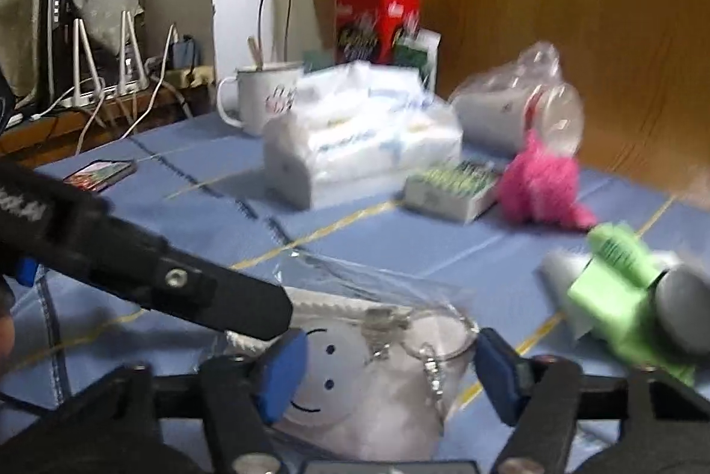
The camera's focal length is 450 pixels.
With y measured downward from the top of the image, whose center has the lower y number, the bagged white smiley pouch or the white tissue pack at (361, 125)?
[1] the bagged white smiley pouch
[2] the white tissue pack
[2]
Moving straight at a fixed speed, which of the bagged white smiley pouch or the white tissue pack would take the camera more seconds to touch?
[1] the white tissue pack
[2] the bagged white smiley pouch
[1]
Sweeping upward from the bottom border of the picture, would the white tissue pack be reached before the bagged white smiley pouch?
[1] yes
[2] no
[2]
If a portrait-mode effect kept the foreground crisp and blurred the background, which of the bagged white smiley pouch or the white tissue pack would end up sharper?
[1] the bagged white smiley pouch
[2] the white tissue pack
[1]
